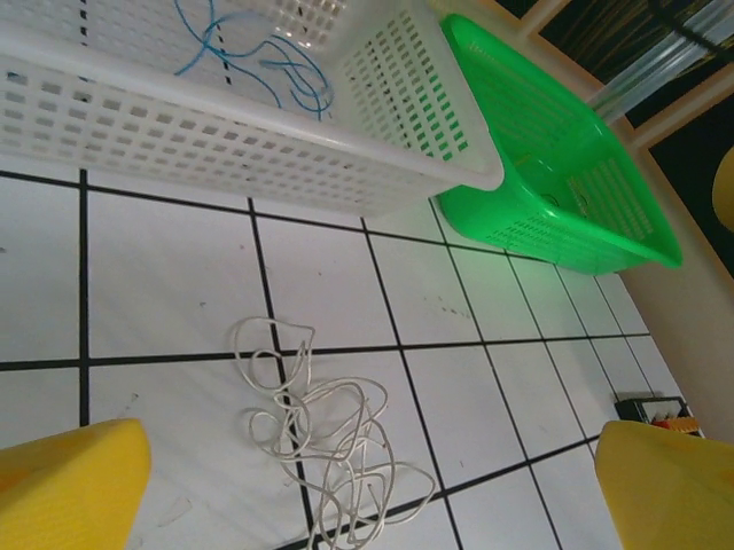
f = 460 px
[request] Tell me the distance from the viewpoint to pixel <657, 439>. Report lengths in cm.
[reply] ~8.0 centimeters
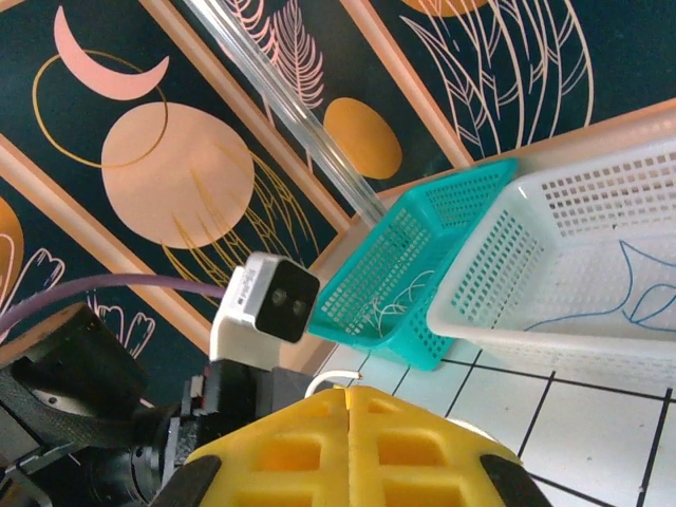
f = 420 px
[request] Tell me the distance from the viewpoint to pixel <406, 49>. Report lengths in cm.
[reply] ~59.4 centimeters
